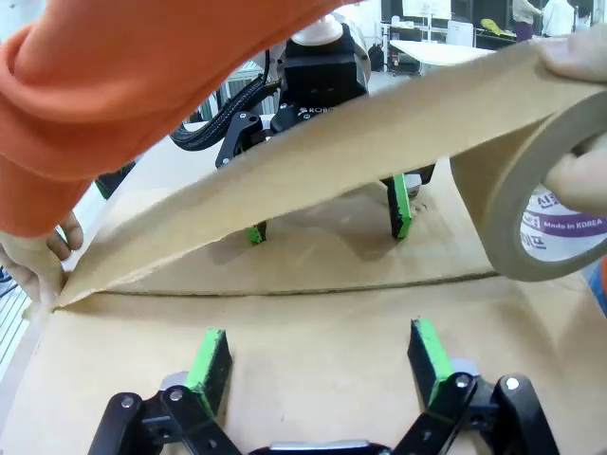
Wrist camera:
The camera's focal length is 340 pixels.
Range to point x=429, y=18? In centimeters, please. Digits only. 362
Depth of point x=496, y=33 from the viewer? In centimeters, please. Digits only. 435
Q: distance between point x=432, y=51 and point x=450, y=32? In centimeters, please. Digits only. 318
